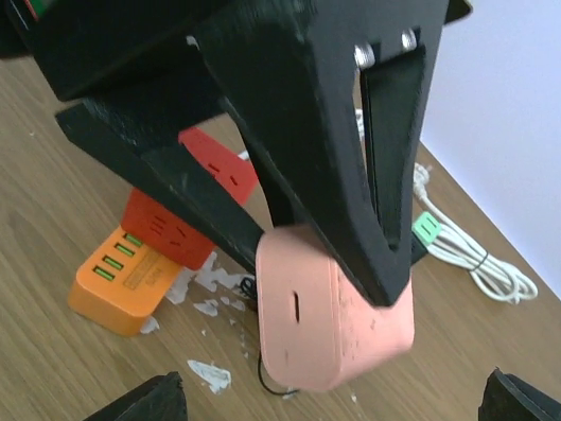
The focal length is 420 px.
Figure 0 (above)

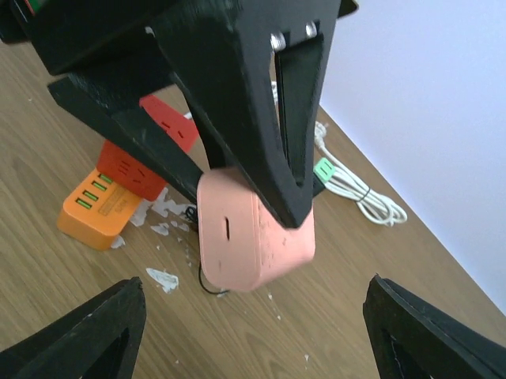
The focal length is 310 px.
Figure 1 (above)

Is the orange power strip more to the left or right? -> left
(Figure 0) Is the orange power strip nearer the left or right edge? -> left
